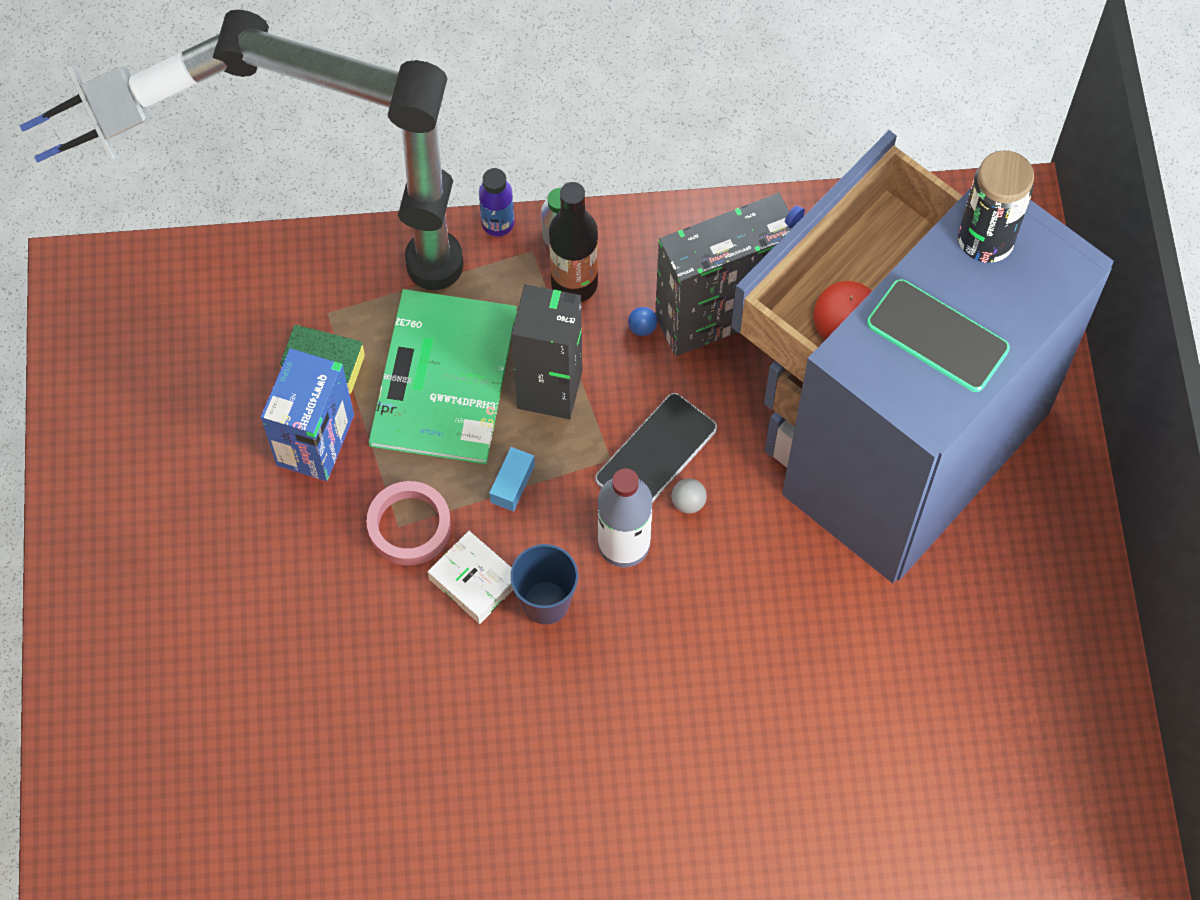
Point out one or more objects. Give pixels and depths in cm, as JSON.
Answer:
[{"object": "ball", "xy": [689, 495], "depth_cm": 283.7}, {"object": "block", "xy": [512, 479], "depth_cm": 285.6}]

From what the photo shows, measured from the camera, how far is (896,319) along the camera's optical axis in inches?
99.80

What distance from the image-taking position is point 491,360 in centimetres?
294.0

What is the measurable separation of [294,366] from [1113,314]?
0.988 metres

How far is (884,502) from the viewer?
2668 mm

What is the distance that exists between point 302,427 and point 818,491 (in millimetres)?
617

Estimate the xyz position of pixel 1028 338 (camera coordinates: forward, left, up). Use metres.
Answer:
(2.535, -0.465, 0.121)

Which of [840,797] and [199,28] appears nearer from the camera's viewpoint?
[840,797]

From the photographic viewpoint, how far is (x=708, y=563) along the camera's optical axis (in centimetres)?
284.6

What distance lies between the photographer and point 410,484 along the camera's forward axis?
2.861 meters

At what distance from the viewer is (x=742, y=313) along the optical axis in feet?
8.626

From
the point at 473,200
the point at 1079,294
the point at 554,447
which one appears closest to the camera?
the point at 1079,294

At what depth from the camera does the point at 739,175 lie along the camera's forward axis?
4.121 metres

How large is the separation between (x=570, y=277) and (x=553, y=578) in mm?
385

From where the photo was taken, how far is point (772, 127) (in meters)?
4.160

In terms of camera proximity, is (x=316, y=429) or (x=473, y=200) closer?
(x=316, y=429)

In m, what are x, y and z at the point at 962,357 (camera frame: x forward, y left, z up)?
(2.517, -0.390, 0.100)

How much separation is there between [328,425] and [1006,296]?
824 millimetres
